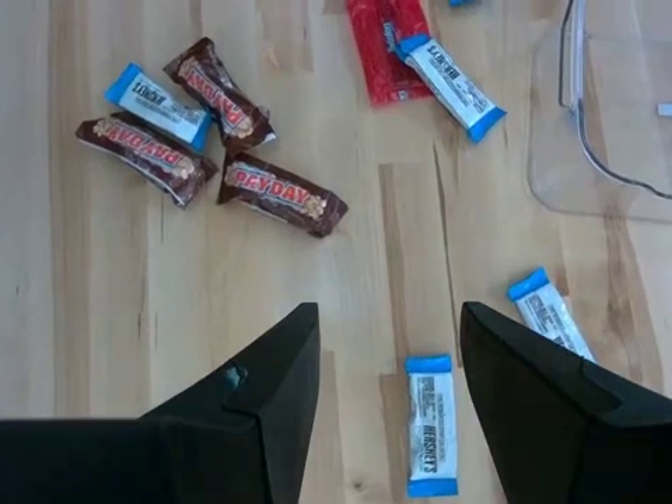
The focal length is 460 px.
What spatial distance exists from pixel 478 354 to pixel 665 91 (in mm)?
367

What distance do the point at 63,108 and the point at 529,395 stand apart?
15.94 inches

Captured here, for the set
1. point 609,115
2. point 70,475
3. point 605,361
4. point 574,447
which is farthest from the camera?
point 609,115

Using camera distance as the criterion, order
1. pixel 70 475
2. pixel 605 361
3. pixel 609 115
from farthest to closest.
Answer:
pixel 609 115, pixel 605 361, pixel 70 475

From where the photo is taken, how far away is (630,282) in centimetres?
32.3

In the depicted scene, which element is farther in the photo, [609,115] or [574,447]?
[609,115]

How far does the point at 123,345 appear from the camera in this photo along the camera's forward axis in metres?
0.339

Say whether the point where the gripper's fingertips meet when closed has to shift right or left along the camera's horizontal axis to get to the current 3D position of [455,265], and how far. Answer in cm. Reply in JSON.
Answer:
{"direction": "right", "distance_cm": 7.2}

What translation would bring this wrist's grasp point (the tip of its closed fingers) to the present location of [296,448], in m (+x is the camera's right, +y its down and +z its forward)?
(-0.023, 0.017, -0.028)

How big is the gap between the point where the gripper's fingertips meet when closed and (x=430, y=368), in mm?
220

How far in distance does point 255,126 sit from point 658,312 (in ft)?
1.063

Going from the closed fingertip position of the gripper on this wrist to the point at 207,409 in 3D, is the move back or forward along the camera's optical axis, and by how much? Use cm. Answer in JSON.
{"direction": "back", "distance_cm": 4.8}

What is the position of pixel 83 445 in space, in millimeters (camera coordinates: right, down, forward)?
(-20, 15, 36)

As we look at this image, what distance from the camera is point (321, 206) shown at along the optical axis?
0.330 meters

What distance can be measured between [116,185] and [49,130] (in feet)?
0.235

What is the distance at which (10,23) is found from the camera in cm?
37.8

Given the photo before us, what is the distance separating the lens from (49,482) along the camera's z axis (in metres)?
0.037

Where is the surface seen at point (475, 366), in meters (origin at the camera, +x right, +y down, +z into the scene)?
(0.030, 0.024, 0.096)

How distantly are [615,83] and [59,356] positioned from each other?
469mm

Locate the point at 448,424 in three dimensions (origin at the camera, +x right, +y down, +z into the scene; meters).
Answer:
(0.077, 0.117, 0.306)

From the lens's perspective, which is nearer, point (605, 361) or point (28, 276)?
point (605, 361)

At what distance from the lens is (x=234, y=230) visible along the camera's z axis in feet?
1.134

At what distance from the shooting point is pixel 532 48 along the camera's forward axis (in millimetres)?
352

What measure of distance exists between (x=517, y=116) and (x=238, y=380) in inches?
13.38

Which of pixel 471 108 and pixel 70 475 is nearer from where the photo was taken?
pixel 70 475

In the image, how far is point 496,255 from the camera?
33.2 cm

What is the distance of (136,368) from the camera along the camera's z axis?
0.337m
